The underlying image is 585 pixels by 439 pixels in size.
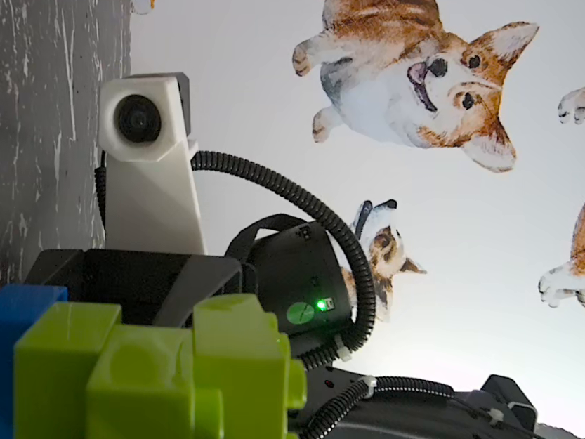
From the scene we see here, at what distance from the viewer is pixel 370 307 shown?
285 mm

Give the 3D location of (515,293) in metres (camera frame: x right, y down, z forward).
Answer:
(0.328, 0.108, 0.884)

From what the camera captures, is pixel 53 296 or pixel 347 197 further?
pixel 347 197

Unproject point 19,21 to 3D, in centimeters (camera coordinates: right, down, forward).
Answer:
(-11.5, -8.0, 17.6)

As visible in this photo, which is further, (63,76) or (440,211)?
(440,211)

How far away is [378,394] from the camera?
0.366 meters

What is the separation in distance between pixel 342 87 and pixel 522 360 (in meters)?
0.502

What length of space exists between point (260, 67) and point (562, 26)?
18.17 inches

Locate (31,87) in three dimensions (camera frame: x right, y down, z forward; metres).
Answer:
(-0.121, -0.059, 0.197)

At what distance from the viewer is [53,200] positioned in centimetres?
23.7

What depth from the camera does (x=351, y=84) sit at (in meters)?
0.777

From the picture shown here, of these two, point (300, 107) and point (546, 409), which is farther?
point (546, 409)

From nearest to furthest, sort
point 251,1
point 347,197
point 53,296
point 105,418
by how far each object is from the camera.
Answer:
point 105,418, point 53,296, point 251,1, point 347,197

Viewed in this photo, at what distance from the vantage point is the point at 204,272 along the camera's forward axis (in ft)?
0.598

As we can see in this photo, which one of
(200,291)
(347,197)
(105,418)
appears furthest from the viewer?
(347,197)

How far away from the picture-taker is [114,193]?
183 millimetres

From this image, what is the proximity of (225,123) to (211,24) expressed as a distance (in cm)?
14.2

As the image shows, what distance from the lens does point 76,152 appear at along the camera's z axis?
293 mm

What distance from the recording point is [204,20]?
0.703m

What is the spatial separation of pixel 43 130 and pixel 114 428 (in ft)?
0.597

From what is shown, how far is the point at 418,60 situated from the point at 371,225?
0.245 meters

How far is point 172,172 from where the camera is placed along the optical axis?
18.3 centimetres

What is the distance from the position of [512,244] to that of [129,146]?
80.1 cm
